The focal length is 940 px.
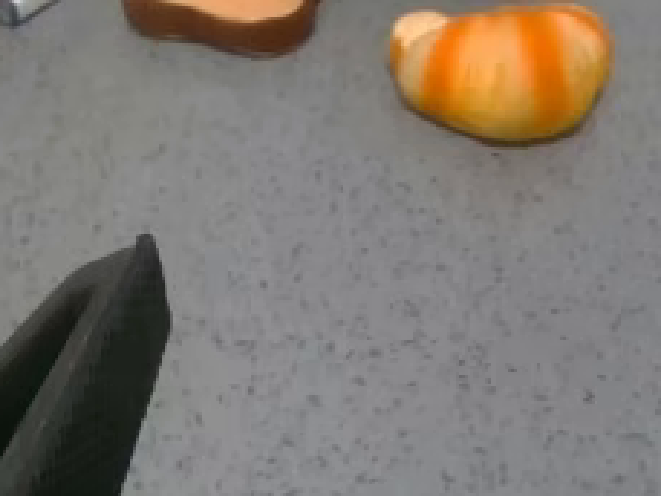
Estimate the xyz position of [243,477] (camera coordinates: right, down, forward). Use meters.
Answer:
(-0.027, 0.072, 0.296)

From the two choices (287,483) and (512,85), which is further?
(512,85)

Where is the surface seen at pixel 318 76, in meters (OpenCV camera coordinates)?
(-0.004, -0.083, 0.468)

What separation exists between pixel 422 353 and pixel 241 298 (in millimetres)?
72

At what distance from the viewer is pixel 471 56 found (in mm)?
412

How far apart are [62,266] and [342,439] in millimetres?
134

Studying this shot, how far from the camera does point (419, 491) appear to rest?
11.41 inches

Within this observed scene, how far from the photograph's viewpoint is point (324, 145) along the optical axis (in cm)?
42.5

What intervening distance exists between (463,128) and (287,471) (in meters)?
0.19

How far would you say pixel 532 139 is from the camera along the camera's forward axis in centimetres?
42.2

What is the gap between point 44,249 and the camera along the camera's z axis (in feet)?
1.24

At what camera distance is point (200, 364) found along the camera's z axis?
331 mm

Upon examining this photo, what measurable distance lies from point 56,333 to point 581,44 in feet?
1.17

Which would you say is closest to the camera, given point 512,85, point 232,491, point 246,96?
point 232,491

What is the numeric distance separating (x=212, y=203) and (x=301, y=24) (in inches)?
5.17

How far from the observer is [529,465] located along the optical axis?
0.30 meters

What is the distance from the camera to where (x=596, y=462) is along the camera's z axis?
29.6 centimetres

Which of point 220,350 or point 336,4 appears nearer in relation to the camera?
point 220,350

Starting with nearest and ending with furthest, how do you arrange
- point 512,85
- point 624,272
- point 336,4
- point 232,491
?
1. point 232,491
2. point 624,272
3. point 512,85
4. point 336,4

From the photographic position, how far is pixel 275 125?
43.6 cm

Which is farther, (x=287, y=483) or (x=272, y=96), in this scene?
(x=272, y=96)

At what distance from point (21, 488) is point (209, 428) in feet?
0.75

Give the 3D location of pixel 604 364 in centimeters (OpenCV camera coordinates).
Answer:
(9.9, 4.2, 32.7)
